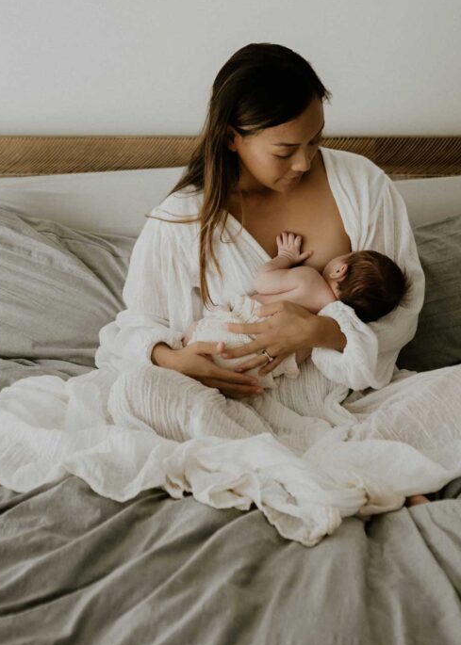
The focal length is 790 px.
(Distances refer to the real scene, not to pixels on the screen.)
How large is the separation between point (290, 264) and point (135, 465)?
585 mm

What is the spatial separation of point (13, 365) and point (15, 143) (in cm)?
77

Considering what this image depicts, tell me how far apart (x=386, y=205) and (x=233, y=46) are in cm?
79

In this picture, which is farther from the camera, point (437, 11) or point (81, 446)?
point (437, 11)

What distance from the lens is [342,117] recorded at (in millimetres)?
2228

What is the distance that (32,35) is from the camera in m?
2.23

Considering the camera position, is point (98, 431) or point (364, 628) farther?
point (98, 431)

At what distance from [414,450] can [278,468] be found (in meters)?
0.23

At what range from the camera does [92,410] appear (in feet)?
4.76

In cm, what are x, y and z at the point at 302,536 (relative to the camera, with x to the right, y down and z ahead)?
(10, 31, 114)

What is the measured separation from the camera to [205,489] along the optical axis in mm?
1211

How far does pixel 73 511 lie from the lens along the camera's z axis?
121cm

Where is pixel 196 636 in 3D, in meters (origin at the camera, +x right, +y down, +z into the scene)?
(-0.04, 0.37, 0.96)

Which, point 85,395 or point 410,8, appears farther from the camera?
point 410,8

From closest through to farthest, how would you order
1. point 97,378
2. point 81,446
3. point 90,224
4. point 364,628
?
point 364,628
point 81,446
point 97,378
point 90,224

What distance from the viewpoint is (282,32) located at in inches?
84.8

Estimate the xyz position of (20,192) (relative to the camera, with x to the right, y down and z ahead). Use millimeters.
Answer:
(-540, -336, 2057)

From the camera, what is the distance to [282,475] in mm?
1201

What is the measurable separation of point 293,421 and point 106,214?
32.9 inches

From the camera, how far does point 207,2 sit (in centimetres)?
215

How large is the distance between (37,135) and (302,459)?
147 centimetres

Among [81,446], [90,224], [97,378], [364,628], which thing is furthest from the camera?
[90,224]

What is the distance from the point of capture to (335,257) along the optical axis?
65.6 inches
